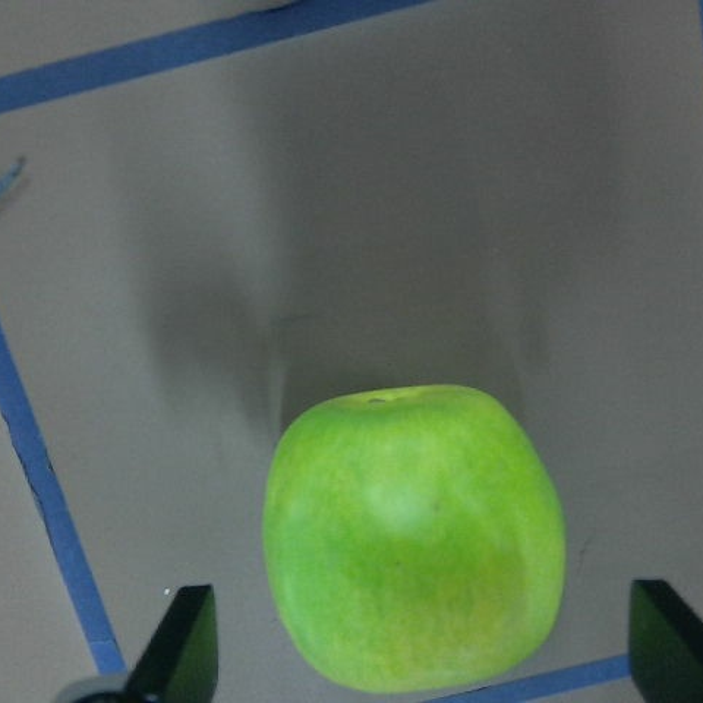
Quick one: gripper-relative move to the lime green apple, all three components in cm?
0.1 left, 1.8 up and 0.3 forward

